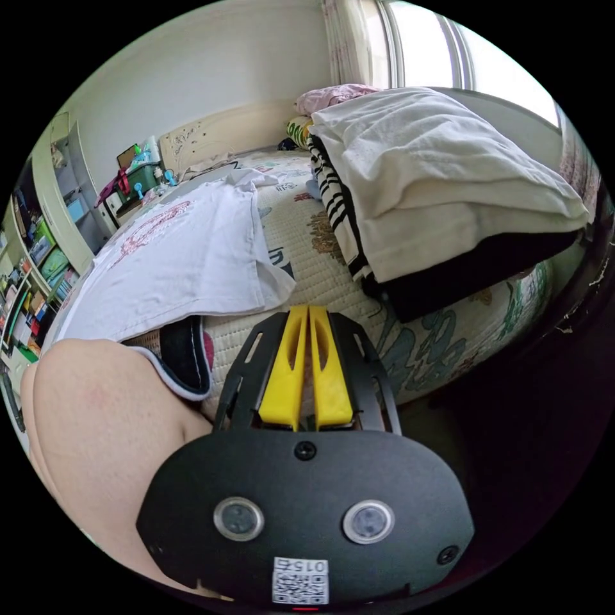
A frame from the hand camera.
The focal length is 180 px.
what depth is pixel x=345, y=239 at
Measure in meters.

approximately 0.206 meters

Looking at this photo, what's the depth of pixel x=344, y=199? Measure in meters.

approximately 0.208 meters

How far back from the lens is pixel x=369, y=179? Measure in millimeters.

approximately 119 millimeters

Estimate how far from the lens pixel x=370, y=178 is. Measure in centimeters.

approximately 11.8 centimeters

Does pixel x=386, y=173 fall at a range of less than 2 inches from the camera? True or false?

false

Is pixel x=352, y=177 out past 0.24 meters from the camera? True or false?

false

